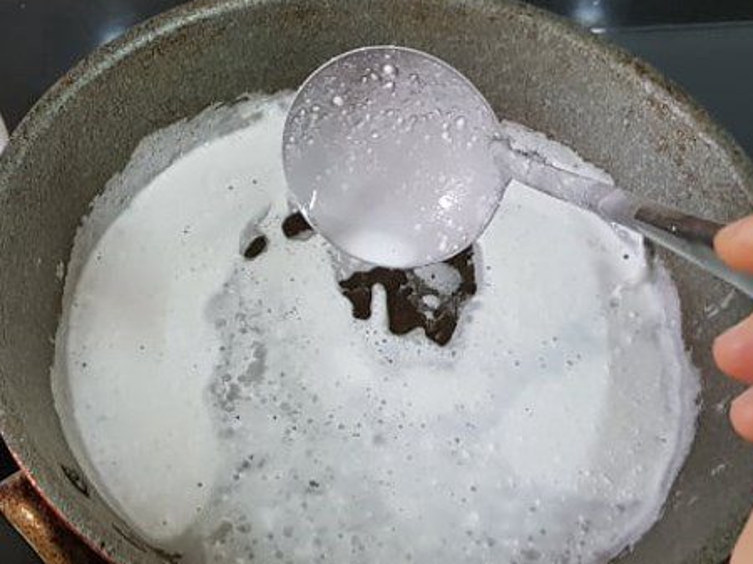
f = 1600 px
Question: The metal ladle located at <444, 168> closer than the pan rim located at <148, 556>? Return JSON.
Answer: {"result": false}

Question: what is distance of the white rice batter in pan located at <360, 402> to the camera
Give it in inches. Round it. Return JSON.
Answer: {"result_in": 22}

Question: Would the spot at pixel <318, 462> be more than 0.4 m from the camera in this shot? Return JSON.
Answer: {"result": true}

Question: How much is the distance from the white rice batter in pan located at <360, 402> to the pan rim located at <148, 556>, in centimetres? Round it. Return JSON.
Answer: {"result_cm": 12}

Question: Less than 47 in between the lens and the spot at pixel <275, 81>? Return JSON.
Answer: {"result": true}

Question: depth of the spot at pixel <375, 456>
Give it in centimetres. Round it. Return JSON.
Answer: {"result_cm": 54}

